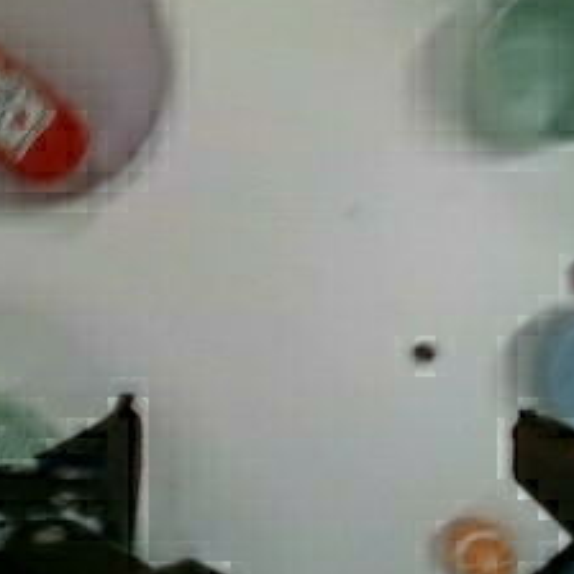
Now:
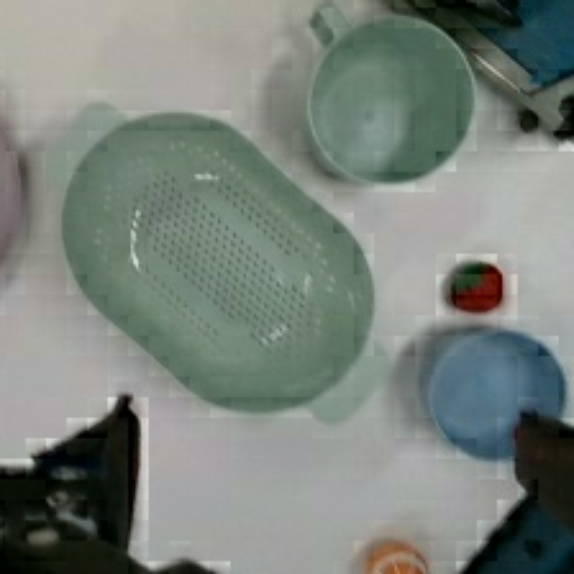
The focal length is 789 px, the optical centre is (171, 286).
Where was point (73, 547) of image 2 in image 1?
on the gripper
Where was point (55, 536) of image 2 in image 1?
on the gripper
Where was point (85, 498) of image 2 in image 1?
on the gripper
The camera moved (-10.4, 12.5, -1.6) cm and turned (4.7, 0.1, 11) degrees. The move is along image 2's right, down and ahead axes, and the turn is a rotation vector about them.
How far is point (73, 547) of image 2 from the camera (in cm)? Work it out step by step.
Same point in image 1: it moves with the camera, so can't triangulate
Depth ~ 9.8 cm
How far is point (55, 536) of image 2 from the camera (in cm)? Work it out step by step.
Same point in image 1: it moves with the camera, so can't triangulate
Depth ~ 10.0 cm
